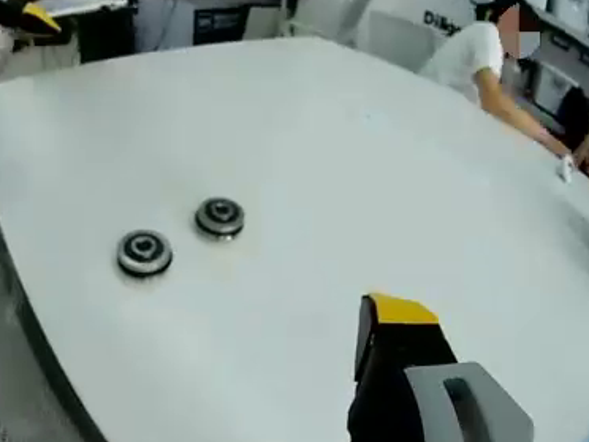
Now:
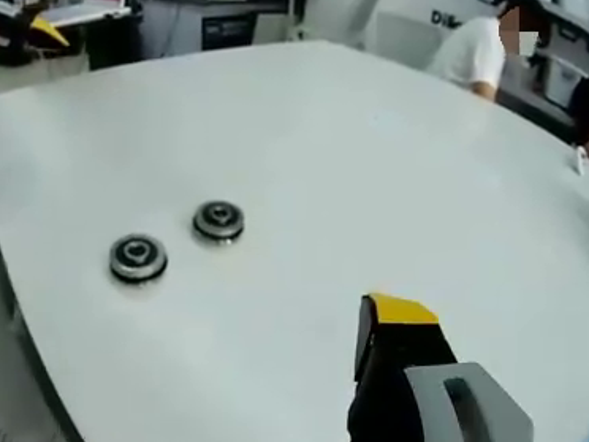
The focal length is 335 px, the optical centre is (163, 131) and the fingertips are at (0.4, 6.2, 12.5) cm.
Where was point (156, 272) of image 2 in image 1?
[161, 267]
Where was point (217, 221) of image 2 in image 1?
[219, 217]
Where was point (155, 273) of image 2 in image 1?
[161, 268]
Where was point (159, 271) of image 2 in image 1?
[164, 267]
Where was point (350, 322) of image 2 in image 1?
[350, 323]
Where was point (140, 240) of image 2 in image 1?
[146, 235]
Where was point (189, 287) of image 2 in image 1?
[193, 283]
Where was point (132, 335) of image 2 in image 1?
[138, 331]
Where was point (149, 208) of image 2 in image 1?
[151, 204]
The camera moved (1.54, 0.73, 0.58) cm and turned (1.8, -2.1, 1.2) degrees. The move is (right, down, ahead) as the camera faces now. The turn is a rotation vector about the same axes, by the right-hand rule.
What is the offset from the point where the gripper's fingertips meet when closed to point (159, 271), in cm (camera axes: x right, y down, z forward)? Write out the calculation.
Same point in image 1: (164, 267)
Lens distortion: too large to triangulate
Estimated depth ≈ 23.0 cm
Right of the camera ≈ -0.4 cm
Down from the camera ≈ 10.3 cm
Offset = (right, down, depth) − fingertips = (-0.4, 10.3, 23.0) − (0.4, 6.2, 12.5) = (-0.8, 4.1, 10.5) cm
Between the fingers? no
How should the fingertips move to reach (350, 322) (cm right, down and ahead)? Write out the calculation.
Same point in image 1: (350, 323)
Lens distortion: too large to triangulate
Estimated depth ≈ 18.9 cm
Right of the camera ≈ 13.7 cm
Down from the camera ≈ 14.0 cm
Offset = (right, down, depth) − fingertips = (13.7, 14.0, 18.9) − (0.4, 6.2, 12.5) = (13.3, 7.8, 6.4) cm
Between the fingers? no
